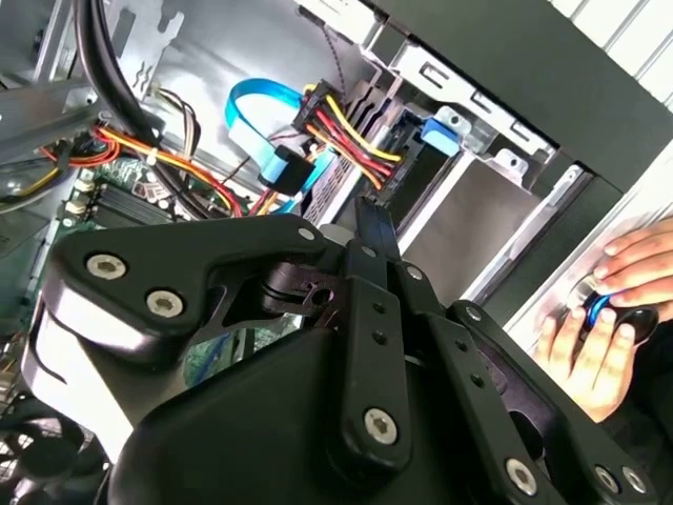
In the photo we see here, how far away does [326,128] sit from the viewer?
0.184m

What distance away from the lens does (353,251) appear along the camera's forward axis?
0.388 feet

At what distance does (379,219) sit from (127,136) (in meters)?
0.160

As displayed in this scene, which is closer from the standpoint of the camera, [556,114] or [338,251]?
[338,251]

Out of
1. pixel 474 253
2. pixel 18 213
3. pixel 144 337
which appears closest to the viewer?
pixel 144 337

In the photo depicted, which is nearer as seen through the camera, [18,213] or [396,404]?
[396,404]

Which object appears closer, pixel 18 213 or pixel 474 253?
pixel 474 253

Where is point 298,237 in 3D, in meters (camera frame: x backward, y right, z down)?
(-0.111, -0.010, -0.003)

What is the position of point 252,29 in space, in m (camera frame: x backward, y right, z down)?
(-0.298, -0.060, -0.159)

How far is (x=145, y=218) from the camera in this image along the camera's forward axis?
0.331m

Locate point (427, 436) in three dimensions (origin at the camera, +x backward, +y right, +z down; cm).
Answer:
(-7.6, 1.7, 3.4)

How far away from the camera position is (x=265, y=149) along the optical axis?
0.137m

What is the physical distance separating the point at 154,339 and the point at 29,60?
1.010 ft

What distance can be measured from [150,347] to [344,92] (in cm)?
29.0

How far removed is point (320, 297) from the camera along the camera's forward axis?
0.383ft

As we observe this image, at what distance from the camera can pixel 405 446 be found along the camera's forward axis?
63 mm

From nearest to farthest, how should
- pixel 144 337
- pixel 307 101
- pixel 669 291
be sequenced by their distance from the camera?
pixel 144 337 < pixel 307 101 < pixel 669 291

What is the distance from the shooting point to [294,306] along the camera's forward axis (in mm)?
113

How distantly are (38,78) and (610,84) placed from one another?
0.256 m

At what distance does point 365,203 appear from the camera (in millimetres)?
160

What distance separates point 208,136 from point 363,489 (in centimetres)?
31.5

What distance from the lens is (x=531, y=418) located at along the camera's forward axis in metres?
0.099

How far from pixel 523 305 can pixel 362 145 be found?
113 millimetres
